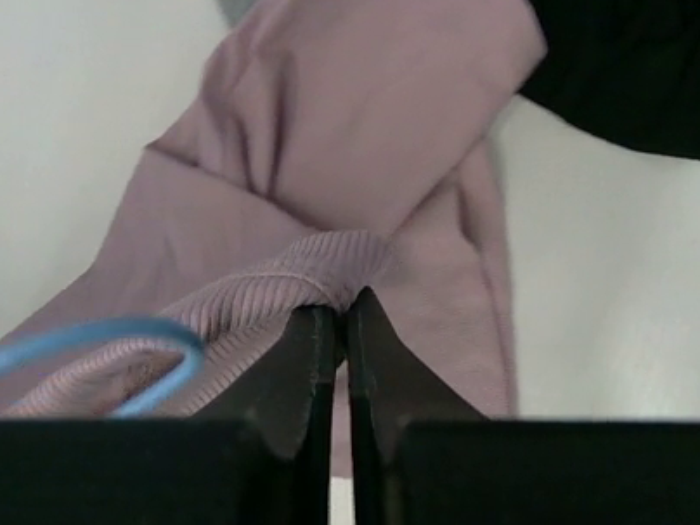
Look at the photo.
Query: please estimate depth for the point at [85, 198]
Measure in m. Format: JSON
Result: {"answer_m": 0.403}
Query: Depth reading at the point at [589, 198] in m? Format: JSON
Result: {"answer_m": 0.315}
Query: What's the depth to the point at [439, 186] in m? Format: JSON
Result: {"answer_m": 0.333}
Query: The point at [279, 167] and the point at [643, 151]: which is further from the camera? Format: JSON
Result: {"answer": "point at [279, 167]"}
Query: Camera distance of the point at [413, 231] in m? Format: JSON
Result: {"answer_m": 0.335}
